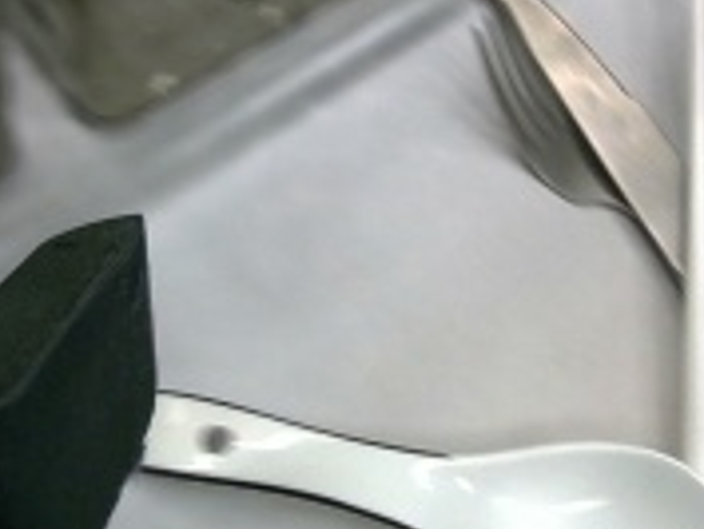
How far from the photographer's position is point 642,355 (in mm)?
227

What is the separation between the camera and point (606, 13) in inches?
10.77

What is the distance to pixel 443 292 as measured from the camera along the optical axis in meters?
0.219

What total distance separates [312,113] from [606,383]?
10.4 centimetres

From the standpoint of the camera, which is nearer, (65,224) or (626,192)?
(65,224)

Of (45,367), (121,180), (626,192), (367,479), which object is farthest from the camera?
(626,192)

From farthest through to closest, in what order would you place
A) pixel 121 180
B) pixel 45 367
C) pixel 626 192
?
pixel 626 192, pixel 121 180, pixel 45 367

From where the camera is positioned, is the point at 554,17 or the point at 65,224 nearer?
the point at 65,224

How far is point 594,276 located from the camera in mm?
233

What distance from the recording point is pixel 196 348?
0.648ft

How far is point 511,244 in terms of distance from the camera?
0.755 feet

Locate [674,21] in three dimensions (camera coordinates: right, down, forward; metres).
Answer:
(0.108, -0.081, 0.280)

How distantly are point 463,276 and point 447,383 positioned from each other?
29mm

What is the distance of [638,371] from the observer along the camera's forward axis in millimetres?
225

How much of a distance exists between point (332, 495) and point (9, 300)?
0.113m

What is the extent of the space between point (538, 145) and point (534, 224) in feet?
0.081

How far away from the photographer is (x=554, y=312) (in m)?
0.225

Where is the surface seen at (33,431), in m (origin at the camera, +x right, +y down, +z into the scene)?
(-0.025, 0.013, 0.070)

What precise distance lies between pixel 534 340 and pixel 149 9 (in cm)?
12.2

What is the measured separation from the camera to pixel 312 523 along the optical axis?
0.622ft

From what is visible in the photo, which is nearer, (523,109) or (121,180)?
(121,180)

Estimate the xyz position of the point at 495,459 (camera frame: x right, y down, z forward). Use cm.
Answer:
(3.2, 4.3, 19.4)
